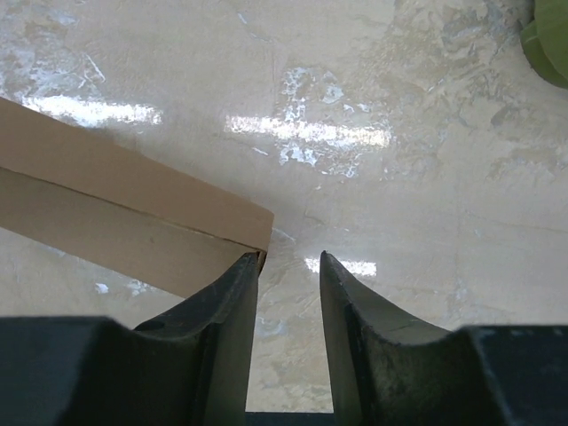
[request] distance from camera to the box near (116, 214)? A rough figure will do. Answer in a sentence.
[reply] The depth is 18 cm.
[request] How much distance separates the camera from pixel (195, 62)? A rough figure will do. Answer in a sentence.
[reply] Its depth is about 26 cm.
[request] Given 20 cm, is pixel (157, 66) nearer the camera than that? Yes or no?
[reply] no
[request] Report the depth value at pixel (252, 84). A rough figure will do. Answer in a sentence.
[reply] It's about 27 cm away.
[request] Tell me the distance between pixel (310, 184) and the box near (116, 214). A rough figure will do. Tell me briefly.
[reply] Looks like 15 cm.
[request] need distance pixel (157, 66) to pixel (163, 329)
A rough figure will do. Tell me briefly.
[reply] Around 24 cm, point to point.
[request] What's the depth to pixel (68, 242)? A rough figure will do. Tell me briefly.
[reply] 18 cm or so.
